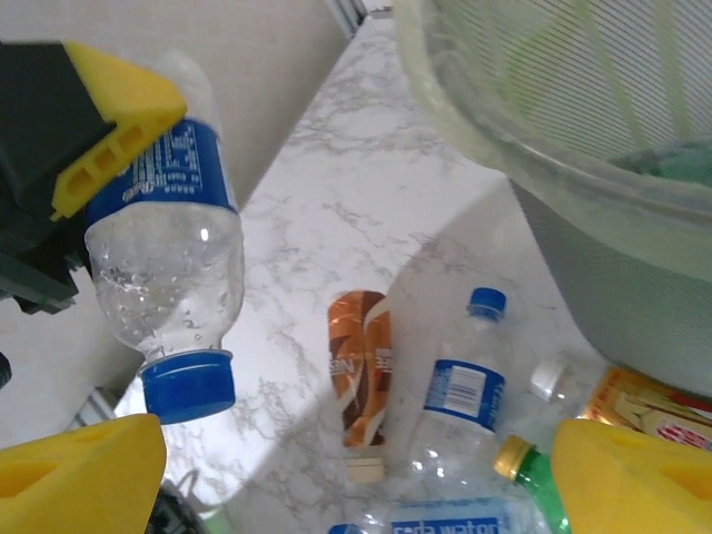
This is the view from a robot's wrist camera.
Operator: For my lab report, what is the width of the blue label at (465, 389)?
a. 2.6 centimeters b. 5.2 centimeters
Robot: b. 5.2 centimeters
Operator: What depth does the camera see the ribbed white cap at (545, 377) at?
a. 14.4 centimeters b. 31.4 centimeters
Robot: b. 31.4 centimeters
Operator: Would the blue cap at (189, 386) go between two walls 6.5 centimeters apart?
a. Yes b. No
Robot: a. Yes
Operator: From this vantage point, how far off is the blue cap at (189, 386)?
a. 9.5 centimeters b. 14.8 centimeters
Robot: b. 14.8 centimeters
